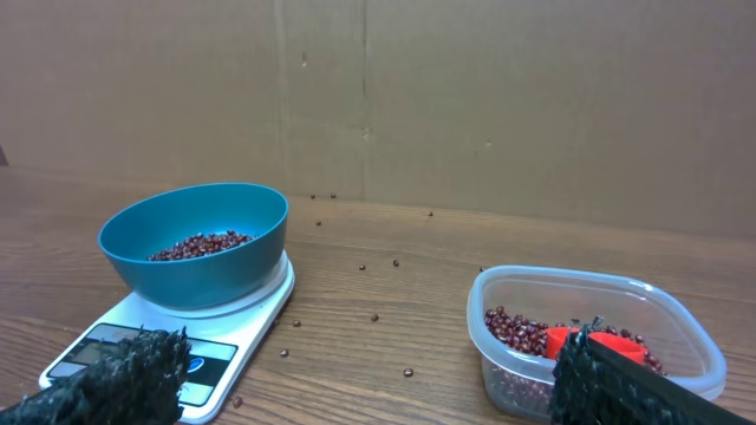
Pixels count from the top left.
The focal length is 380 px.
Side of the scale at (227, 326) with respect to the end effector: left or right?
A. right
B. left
B.
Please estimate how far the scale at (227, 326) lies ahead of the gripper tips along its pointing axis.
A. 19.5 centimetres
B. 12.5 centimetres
A.
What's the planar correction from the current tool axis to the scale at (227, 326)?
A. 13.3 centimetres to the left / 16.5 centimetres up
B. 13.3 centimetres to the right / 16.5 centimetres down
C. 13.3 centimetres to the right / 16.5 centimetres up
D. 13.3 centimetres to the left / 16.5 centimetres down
D.
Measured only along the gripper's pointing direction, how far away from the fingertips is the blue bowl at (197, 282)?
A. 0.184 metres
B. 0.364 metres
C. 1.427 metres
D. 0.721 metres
A.
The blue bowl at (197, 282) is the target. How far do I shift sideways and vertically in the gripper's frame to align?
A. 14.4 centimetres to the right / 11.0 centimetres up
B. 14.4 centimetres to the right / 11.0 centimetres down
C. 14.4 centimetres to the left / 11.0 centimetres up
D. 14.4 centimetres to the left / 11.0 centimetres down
D.
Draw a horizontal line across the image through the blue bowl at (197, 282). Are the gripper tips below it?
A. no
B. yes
B.
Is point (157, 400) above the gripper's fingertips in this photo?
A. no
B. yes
A.
